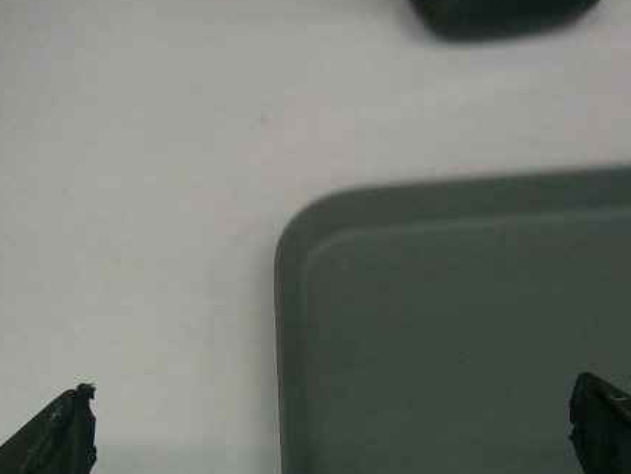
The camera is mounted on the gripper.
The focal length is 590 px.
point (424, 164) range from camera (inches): 11
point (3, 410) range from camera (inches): 8
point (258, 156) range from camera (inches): 11
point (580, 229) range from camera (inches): 9
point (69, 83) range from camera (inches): 13
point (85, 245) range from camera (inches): 10
